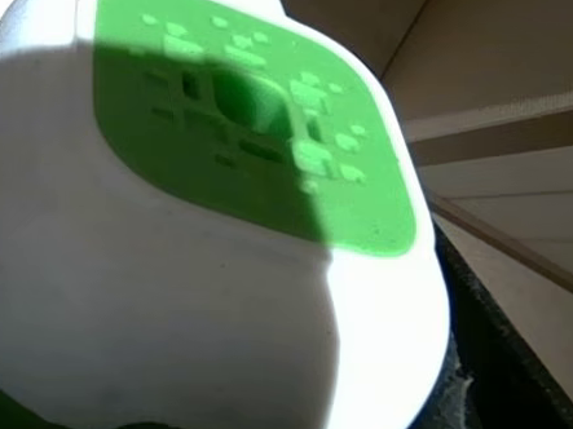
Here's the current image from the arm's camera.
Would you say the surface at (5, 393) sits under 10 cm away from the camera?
Yes
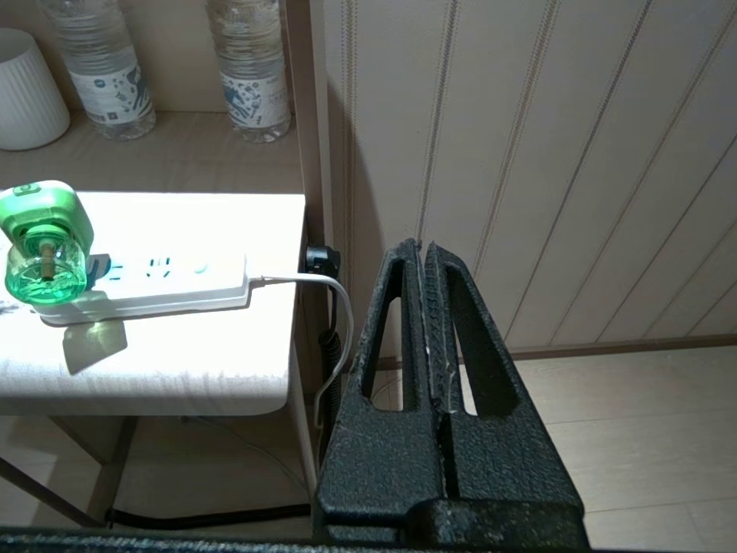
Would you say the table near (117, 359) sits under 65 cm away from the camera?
Yes
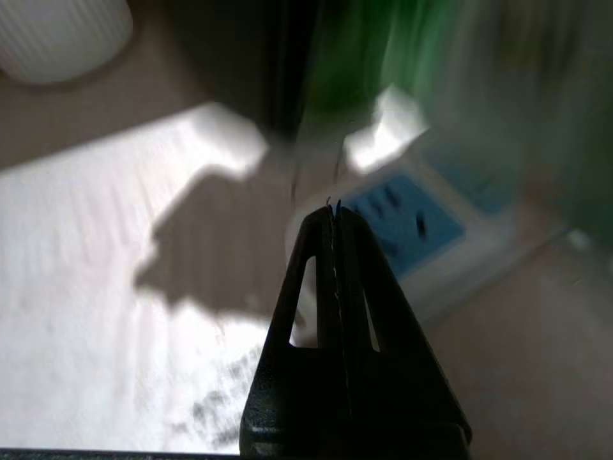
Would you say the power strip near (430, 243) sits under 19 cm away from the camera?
Yes
